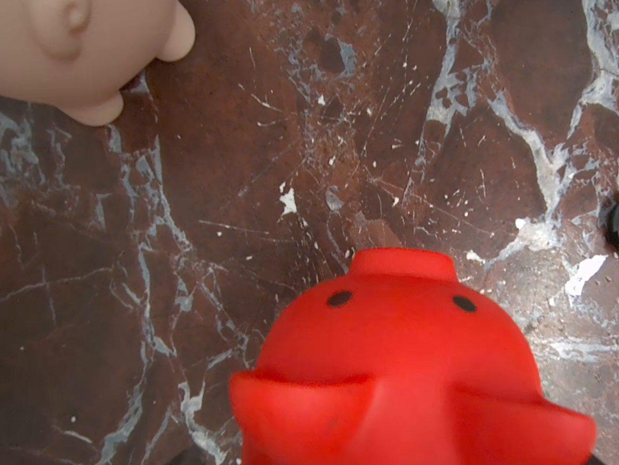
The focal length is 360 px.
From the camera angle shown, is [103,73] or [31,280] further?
[31,280]

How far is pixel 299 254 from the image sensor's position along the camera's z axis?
7.38 inches

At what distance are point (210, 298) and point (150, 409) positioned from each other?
0.192ft

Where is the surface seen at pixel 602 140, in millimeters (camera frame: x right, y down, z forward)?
(156, -47, 168)

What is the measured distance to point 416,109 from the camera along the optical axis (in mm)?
186

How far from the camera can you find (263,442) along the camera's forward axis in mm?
74

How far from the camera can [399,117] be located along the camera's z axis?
7.36 inches

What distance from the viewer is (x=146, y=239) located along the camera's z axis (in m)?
0.201

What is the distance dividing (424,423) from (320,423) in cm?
2.3

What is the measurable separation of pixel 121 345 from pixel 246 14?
0.170 meters

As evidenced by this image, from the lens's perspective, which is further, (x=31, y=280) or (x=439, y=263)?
(x=31, y=280)

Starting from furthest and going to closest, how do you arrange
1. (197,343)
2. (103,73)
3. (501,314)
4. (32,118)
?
1. (32,118)
2. (197,343)
3. (103,73)
4. (501,314)

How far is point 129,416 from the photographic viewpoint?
0.630 feet

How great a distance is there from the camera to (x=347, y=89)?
7.60 inches

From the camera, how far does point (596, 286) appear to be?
161 millimetres

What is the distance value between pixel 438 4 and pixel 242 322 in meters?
0.186

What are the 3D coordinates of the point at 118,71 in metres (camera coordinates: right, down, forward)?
(-0.076, -0.061, 0.174)

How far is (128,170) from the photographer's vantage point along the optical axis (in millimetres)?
206

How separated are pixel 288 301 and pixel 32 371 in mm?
129

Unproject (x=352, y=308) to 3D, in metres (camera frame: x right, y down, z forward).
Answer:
(0.012, 0.020, 0.097)

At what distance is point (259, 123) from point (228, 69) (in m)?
0.031

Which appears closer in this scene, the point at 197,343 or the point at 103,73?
the point at 103,73

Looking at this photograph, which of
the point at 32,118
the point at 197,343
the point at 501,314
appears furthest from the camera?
the point at 32,118
